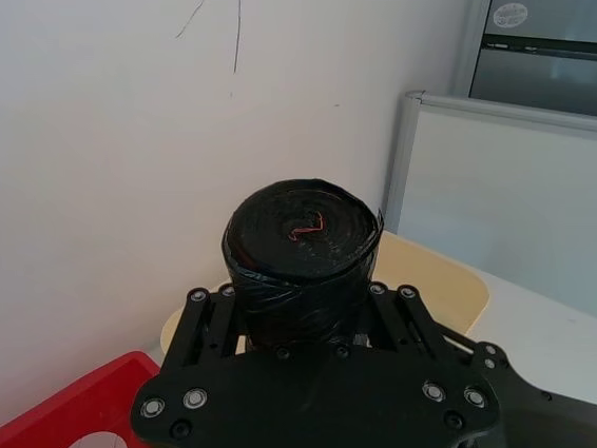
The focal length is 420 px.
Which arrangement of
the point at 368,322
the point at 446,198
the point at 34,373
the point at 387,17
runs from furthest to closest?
the point at 446,198
the point at 387,17
the point at 34,373
the point at 368,322

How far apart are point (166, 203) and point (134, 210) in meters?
0.039

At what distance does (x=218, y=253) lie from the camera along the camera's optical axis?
56.3 centimetres

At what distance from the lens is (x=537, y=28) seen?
94.8 cm

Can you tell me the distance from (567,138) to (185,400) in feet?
2.607

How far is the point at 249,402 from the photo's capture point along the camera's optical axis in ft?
0.360

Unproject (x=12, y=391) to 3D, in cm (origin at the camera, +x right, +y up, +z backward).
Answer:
(-28.2, -16.5, -40.3)

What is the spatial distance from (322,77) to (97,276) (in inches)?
15.92

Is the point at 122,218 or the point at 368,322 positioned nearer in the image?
the point at 368,322

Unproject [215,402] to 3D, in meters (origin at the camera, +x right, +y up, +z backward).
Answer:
(-0.022, -0.047, -0.110)

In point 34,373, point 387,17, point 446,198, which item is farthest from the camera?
point 446,198

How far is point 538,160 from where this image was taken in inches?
29.16

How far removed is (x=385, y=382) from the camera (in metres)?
0.115

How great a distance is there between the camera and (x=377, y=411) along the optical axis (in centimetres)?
10.6

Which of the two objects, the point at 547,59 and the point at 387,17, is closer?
the point at 387,17

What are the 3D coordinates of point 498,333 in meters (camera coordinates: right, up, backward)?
(0.268, -0.147, -0.556)

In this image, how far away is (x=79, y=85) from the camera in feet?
1.151

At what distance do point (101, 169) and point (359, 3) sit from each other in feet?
1.477

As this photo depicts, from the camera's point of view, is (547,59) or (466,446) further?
(547,59)

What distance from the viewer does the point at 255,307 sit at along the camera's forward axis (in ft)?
0.456

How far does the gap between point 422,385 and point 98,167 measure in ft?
1.209

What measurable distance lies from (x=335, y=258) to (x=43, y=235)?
343 mm

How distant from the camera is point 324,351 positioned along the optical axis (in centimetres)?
12.5
